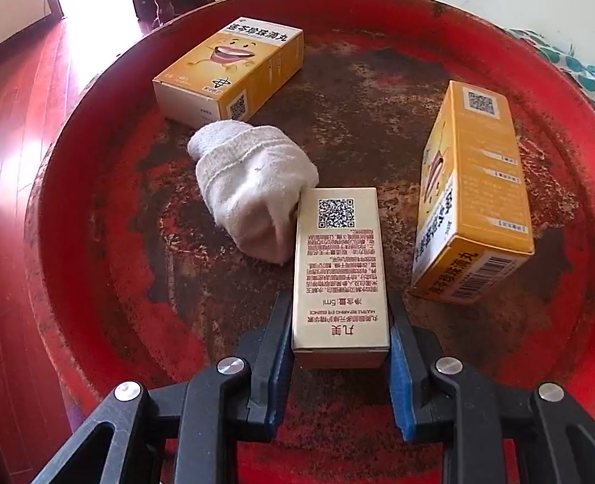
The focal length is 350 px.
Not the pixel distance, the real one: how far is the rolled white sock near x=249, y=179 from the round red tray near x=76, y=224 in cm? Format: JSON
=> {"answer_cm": 9.2}
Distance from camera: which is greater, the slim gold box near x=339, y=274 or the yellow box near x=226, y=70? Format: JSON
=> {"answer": "yellow box"}
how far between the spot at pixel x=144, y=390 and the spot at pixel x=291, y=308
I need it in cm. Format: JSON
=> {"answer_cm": 5.2}
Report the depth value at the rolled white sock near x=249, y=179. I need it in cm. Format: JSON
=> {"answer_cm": 12.3}
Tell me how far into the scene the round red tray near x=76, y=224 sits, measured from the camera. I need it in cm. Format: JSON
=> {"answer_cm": 14.1}
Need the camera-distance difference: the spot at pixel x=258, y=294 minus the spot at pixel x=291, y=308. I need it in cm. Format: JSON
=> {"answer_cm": 3.1}
